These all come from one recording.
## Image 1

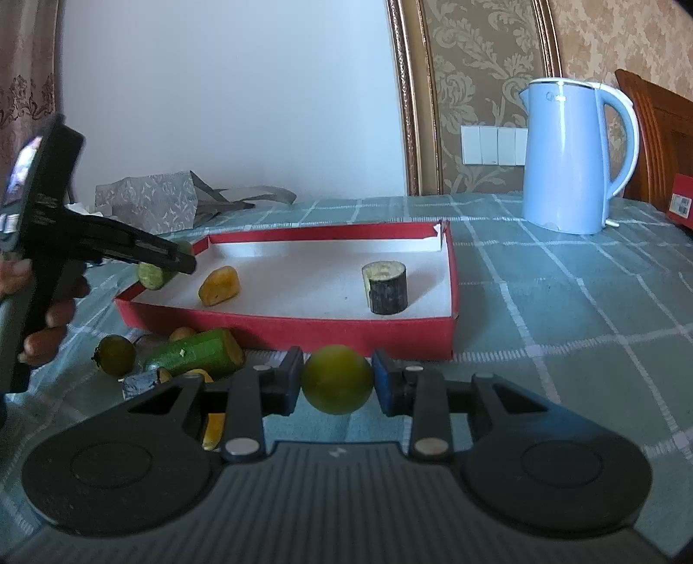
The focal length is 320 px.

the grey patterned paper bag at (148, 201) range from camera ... 58.4 centimetres
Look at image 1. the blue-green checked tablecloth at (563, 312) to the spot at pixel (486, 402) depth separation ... 15.7 centimetres
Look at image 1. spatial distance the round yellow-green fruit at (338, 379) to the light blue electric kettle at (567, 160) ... 46.3 centimetres
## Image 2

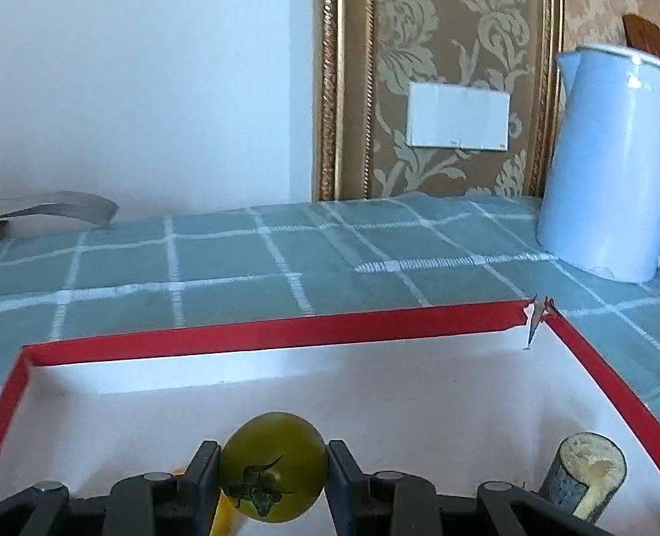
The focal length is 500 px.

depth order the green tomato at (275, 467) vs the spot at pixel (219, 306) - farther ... the spot at pixel (219, 306)
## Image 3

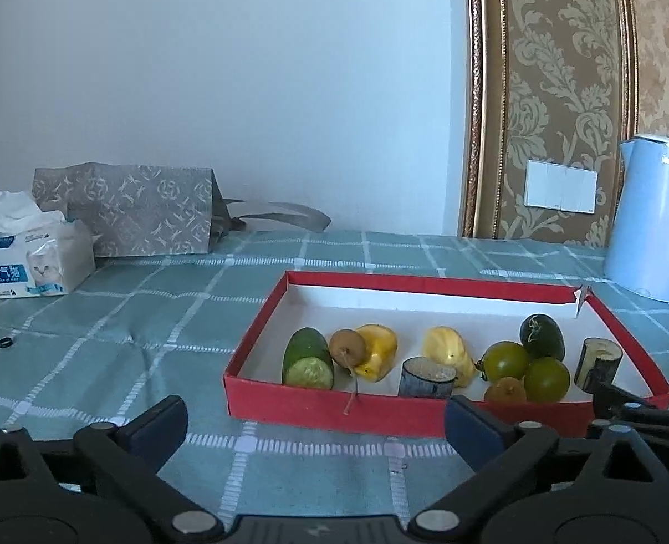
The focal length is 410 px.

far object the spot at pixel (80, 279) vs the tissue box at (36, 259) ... the spot at pixel (80, 279)
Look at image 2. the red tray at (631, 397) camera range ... 22.5 centimetres
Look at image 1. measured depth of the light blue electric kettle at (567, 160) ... 36.0 centimetres
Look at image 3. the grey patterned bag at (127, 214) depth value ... 52.4 centimetres
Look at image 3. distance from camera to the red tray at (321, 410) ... 23.6 centimetres
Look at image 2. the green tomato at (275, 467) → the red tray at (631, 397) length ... 20.5 centimetres
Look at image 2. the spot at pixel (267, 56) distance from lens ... 64.9 centimetres
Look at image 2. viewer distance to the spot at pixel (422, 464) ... 22.4 centimetres
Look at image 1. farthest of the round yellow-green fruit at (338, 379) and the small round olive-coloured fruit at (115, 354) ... the small round olive-coloured fruit
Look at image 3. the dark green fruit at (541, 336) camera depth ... 26.8 centimetres
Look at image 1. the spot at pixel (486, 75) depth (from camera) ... 57.0 centimetres
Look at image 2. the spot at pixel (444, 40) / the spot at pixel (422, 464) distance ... 59.1 centimetres
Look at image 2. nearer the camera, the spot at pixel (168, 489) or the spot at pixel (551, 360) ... the spot at pixel (168, 489)
